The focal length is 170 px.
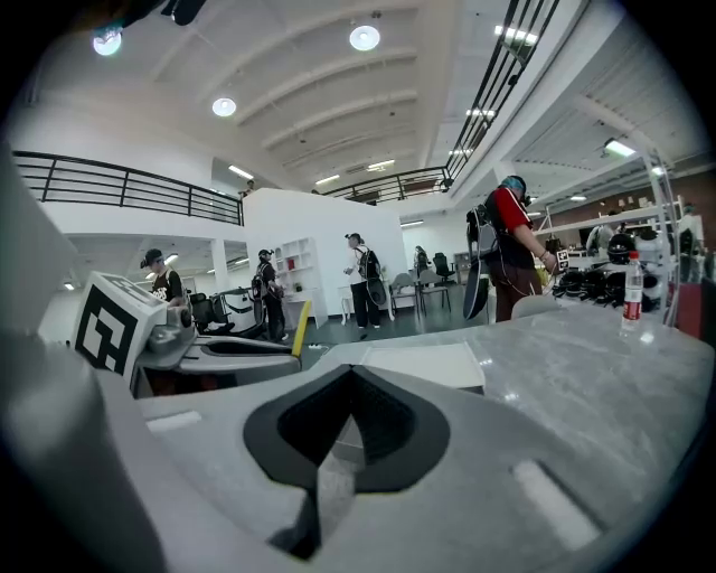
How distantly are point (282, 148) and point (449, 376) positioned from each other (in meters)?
7.68

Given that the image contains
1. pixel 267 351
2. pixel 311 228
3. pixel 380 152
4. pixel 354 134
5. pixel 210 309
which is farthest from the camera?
pixel 380 152

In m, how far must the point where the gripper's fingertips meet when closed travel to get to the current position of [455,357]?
0.31

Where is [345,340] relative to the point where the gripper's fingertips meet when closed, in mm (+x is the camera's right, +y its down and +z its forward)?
(-149, 832, 2369)

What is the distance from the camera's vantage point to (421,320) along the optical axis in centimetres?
270.4

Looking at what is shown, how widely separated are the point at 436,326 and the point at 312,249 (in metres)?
2.82

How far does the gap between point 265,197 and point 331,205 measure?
186.2cm

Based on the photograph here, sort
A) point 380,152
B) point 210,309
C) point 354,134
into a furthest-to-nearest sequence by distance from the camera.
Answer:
point 380,152, point 354,134, point 210,309

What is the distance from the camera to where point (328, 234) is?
3.51 meters

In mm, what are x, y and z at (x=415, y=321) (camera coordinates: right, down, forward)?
(1016, 664, 2718)

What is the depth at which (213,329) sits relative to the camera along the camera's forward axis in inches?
90.33

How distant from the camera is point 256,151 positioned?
4661 mm

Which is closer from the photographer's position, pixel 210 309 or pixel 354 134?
pixel 210 309

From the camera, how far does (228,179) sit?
4465 mm

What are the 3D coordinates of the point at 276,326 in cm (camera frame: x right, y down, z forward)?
(-137.2, 76.6, 274.9)

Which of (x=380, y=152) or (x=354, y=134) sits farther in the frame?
(x=380, y=152)

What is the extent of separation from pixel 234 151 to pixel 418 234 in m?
6.62

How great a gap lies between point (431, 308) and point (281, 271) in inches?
132.61

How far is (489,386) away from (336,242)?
3473 millimetres

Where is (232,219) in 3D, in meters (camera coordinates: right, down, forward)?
(-3.399, -1.727, 3.903)

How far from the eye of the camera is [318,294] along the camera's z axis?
11.433ft

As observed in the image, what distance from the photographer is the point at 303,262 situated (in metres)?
3.61

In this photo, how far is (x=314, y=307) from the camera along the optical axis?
3.28 meters

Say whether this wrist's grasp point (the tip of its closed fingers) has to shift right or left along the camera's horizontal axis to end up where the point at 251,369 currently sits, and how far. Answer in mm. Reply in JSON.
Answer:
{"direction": "left", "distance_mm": 72}

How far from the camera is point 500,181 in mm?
1944

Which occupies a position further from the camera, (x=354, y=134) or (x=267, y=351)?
(x=354, y=134)

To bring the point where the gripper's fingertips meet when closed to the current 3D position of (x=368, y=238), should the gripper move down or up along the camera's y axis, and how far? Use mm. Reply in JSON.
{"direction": "up", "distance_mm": 942}
